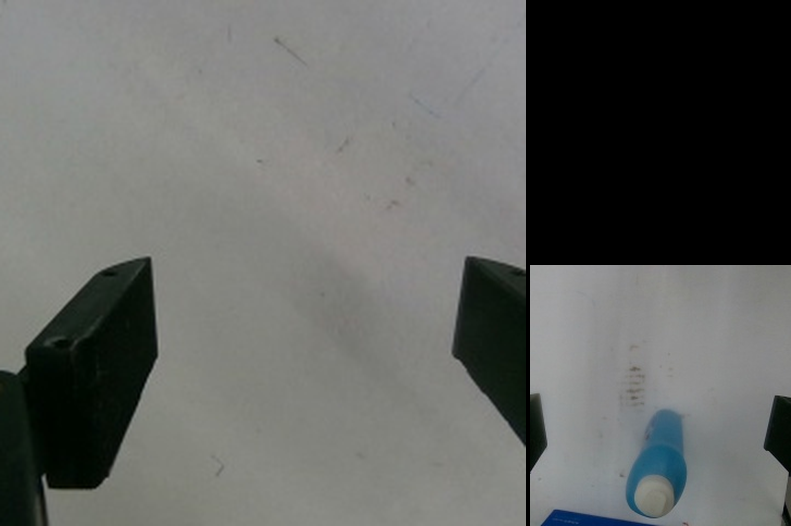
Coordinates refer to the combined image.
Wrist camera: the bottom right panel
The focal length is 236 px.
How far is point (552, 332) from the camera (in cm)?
38.1
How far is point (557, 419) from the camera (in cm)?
40.4
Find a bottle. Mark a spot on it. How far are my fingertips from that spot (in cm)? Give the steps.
Where the fingertips would meet: pixel (652, 409), depth ≈ 11.2 cm
Bottle: pixel (658, 473), depth ≈ 20.3 cm
Forward = object depth - fingertip depth = 20.3 - 11.2 = 9.1 cm
Right of the fingertips ≈ 1.4 cm
Down from the fingertips ≈ 6.1 cm
Straight-line distance = √(forward² + right² + down²) = √(9.1² + 1.4² + 6.1²) = 11.0 cm
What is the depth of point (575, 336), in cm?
37.5
